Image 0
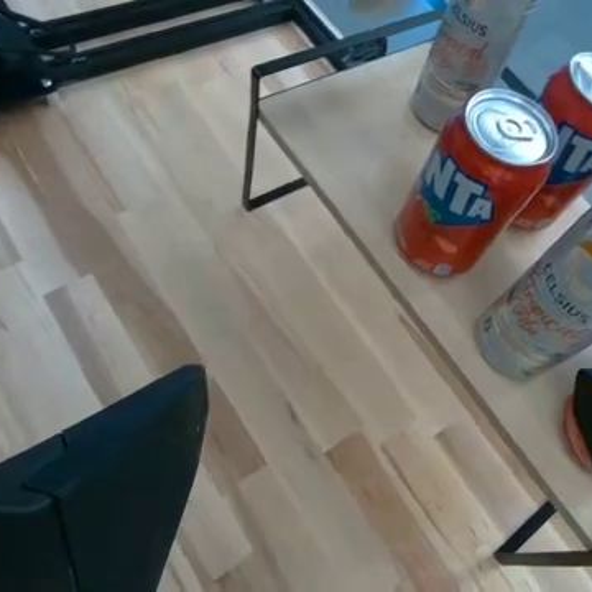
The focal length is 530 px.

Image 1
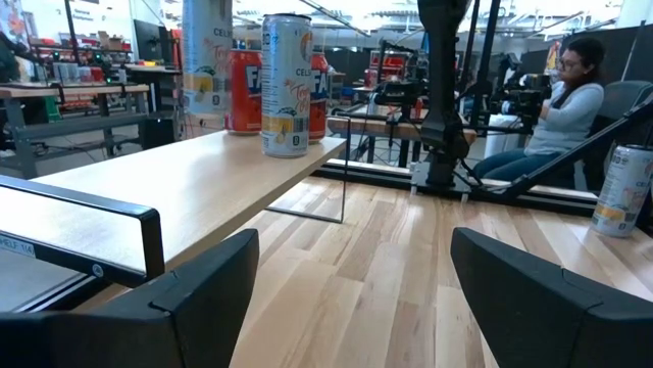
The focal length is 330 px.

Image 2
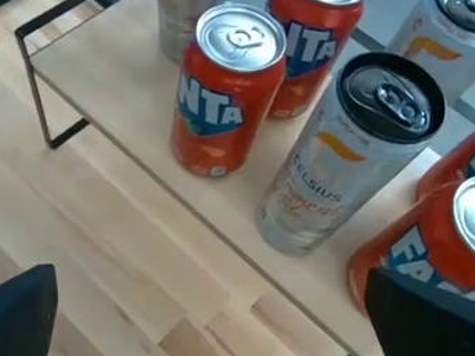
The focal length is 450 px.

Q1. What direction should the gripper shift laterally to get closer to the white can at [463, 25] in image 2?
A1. Right

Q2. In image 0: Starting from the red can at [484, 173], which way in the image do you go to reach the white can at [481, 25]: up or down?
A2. Up

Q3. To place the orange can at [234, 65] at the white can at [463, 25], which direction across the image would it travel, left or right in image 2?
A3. Right

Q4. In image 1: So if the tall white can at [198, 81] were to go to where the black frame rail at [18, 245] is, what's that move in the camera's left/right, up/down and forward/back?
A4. Left by 27 millimetres, then down by 158 millimetres, then back by 196 millimetres

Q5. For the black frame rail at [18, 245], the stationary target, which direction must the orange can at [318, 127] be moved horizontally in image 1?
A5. Left

